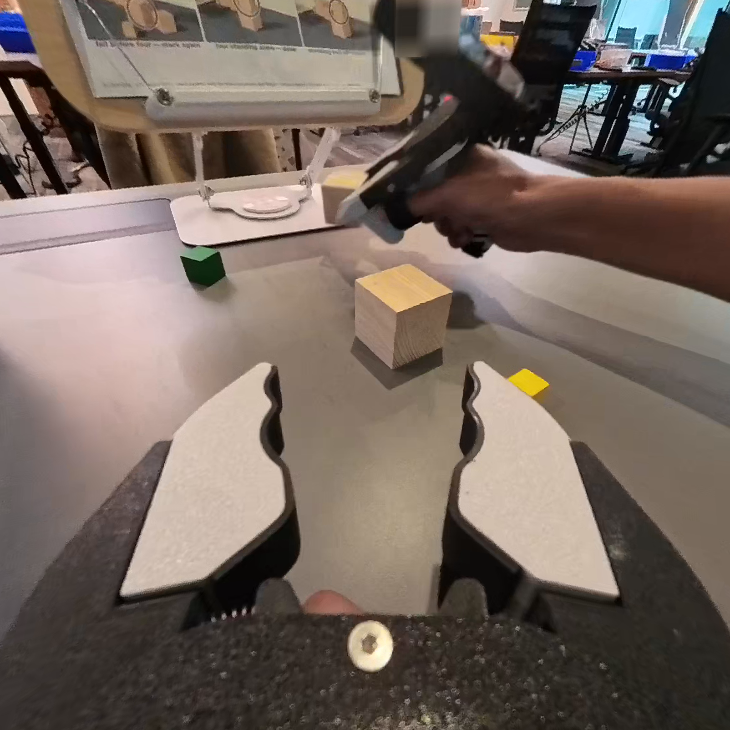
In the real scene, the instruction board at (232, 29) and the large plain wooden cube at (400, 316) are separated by 12.1 inches, point to point.
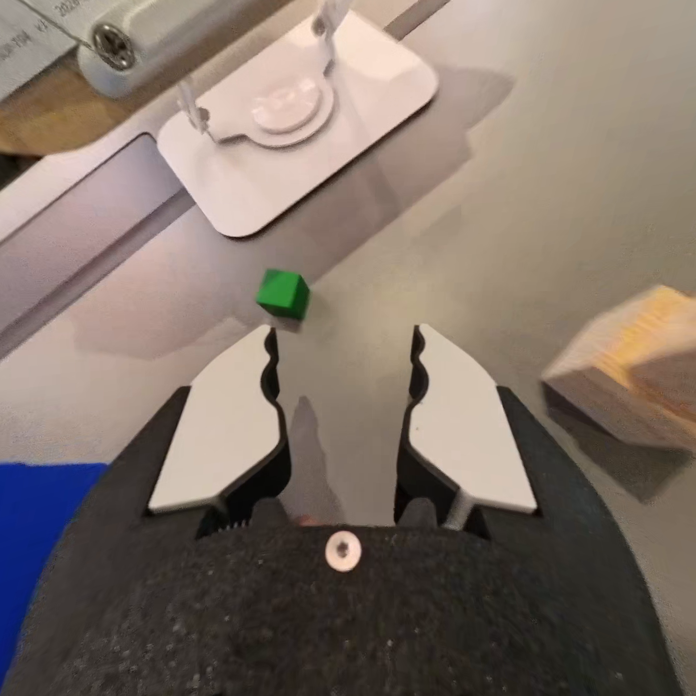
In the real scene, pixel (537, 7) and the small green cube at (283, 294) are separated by 13.0 inches, point to point.
